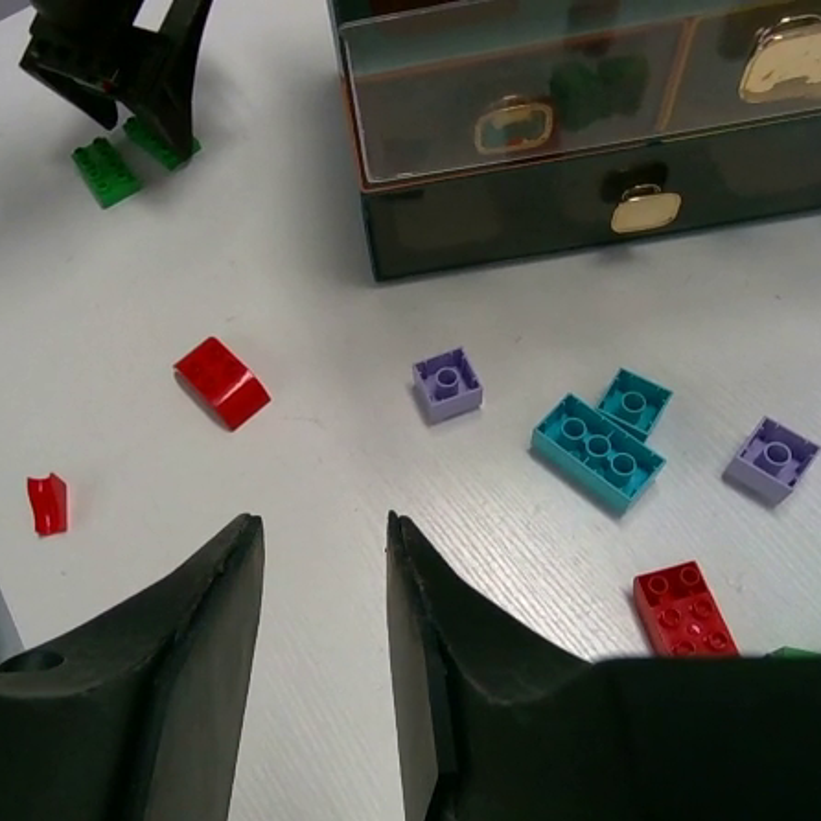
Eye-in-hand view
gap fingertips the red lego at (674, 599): 0.267 m.
